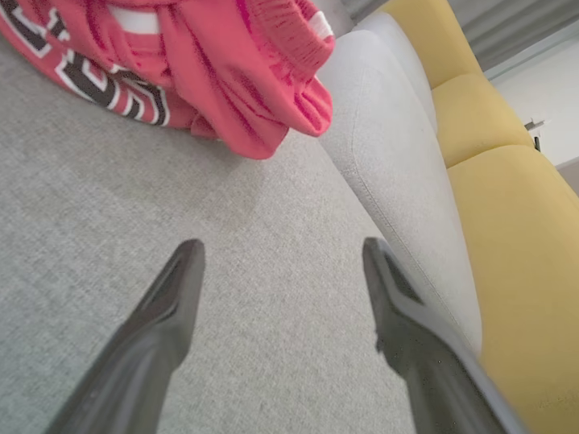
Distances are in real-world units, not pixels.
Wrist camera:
The spot at (346,324) and the spot at (164,319) are 211 mm apart.
Seen from the camera, the spot at (164,319) lies at a depth of 80 mm.
The z-distance from the camera to the spot at (9,210) is 130 mm.
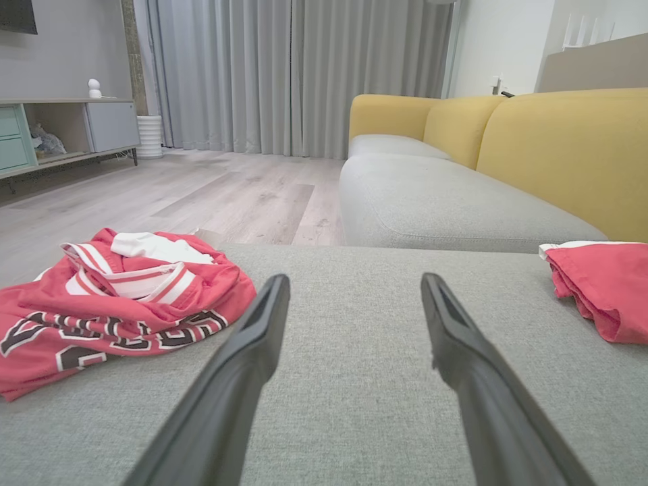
The spot at (248,111) and the spot at (55,209) are 2355 mm apart.
Seen from the camera, the spot at (9,36) lies at a depth of 2050 mm.
The z-distance from the camera to the spot at (125,419) is 206 mm.
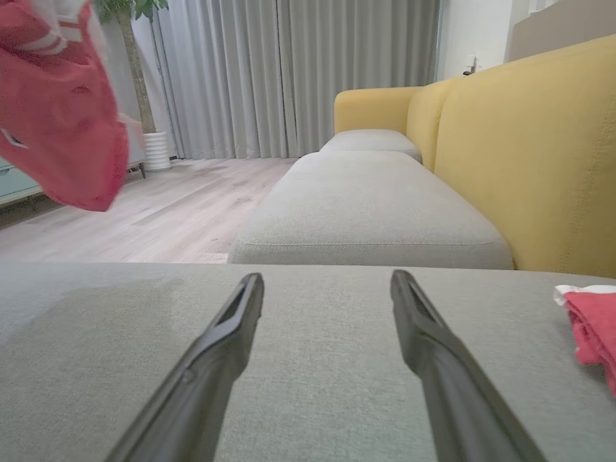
The spot at (219,297) and the spot at (219,22) are 3973 mm apart.
Seen from the camera, the spot at (219,22) lies at a depth of 3507 mm.
The z-distance from the camera to the spot at (536,145) is 565 mm.
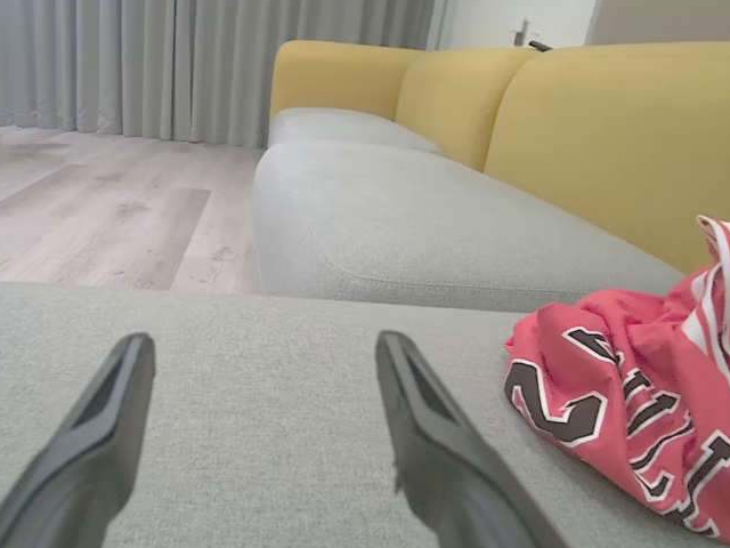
The spot at (350,338) and the spot at (560,467) are 162 mm apart.
Seen from the camera, the spot at (645,448) lies at a depth of 291 mm.
The z-distance from the camera to the spot at (437,140) is 2200 mm.
